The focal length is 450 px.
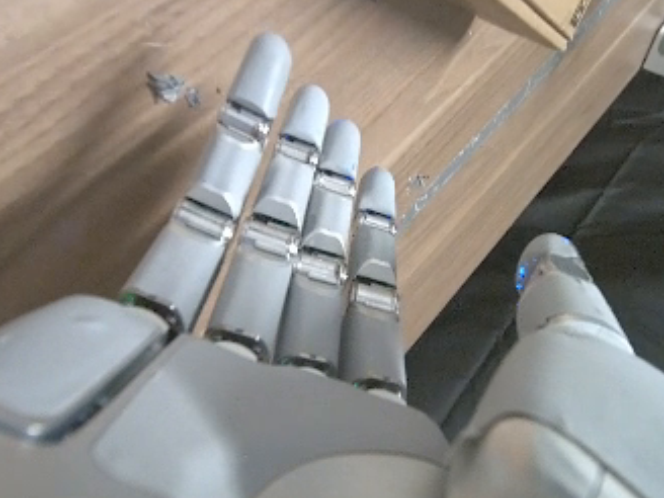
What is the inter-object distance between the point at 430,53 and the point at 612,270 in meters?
0.497

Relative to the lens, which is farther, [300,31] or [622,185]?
[622,185]

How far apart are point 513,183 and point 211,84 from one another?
501mm

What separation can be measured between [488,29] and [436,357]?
0.388 m

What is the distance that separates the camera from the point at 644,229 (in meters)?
0.660

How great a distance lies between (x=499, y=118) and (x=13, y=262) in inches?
16.40

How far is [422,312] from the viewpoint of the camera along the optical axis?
0.575 m

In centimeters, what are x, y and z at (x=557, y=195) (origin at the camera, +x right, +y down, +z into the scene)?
(37.3, -8.1, 72.4)

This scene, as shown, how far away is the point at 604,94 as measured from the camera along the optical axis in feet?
2.390

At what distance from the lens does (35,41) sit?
5.62 inches

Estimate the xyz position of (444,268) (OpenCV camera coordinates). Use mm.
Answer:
(142, 23, 554)

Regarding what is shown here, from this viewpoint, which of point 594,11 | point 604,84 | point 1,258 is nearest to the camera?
point 1,258

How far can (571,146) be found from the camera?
72.6cm

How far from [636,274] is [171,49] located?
2.210 feet

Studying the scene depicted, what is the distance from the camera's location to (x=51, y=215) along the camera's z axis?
0.172m

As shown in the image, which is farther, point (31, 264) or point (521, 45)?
point (521, 45)

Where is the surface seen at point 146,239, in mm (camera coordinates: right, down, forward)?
(-83, -4, 207)

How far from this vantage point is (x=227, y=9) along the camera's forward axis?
0.182 metres

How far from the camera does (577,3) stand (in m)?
0.248

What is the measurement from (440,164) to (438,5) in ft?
0.467

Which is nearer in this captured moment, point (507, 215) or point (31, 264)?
point (31, 264)

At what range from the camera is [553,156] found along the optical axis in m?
0.680

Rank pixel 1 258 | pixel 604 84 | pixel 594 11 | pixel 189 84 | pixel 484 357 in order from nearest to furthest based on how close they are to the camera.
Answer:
pixel 1 258 → pixel 189 84 → pixel 594 11 → pixel 484 357 → pixel 604 84
